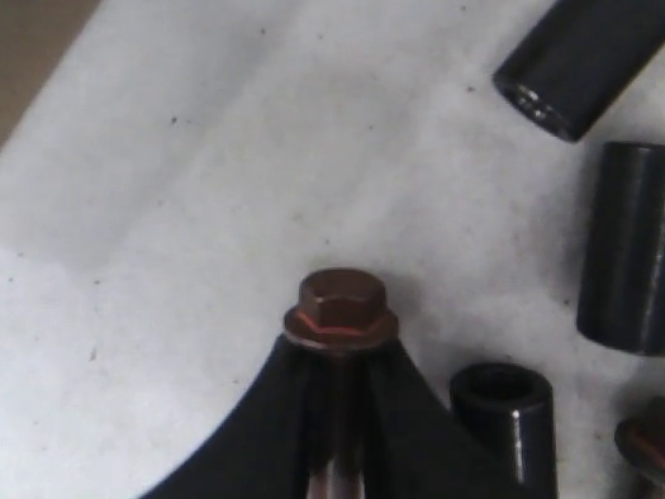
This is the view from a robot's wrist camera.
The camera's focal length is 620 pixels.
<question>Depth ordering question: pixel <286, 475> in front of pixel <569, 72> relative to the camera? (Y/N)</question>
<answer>Y</answer>
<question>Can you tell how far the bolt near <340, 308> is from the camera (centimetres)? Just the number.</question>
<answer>10</answer>
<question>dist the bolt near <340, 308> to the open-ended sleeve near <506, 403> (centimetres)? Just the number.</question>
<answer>3</answer>
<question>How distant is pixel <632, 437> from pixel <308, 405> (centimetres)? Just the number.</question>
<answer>6</answer>
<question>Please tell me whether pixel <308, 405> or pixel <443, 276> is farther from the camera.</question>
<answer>pixel <443, 276></answer>
